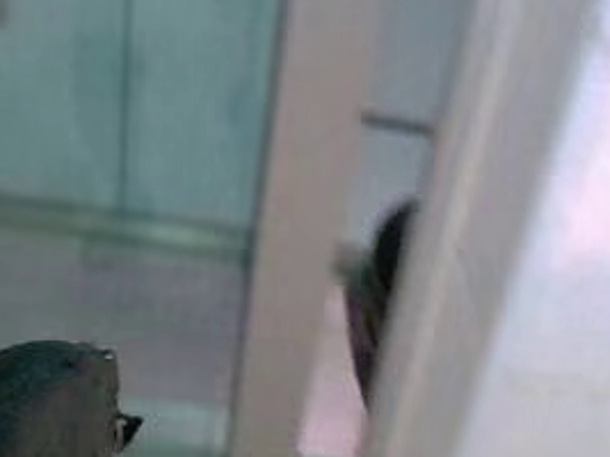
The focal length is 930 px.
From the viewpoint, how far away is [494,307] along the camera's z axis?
0.440 m

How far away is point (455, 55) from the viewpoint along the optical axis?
53.2 centimetres

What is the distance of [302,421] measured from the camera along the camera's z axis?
2.309ft

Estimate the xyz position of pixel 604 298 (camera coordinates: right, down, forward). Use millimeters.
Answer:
(137, 32, 415)

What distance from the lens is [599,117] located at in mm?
373

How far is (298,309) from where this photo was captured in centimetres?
64.9

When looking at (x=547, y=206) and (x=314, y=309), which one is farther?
(x=314, y=309)

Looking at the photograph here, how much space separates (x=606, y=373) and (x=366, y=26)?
0.230 meters

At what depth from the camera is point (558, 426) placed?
1.511ft

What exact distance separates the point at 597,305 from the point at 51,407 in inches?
14.60

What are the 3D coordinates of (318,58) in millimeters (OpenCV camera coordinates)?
(9, -97, 539)

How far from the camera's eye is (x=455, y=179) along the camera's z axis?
53.8 centimetres

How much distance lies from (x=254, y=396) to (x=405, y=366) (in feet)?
0.469

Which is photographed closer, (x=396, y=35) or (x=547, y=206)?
(x=547, y=206)

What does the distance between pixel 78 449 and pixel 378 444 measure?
590 millimetres

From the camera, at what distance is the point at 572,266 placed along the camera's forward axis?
41.0cm

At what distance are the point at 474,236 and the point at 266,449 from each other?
316 millimetres

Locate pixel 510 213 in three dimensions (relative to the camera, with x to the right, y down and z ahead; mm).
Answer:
(96, -7, 429)

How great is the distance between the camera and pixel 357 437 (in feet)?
2.351

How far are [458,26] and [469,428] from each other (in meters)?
0.225
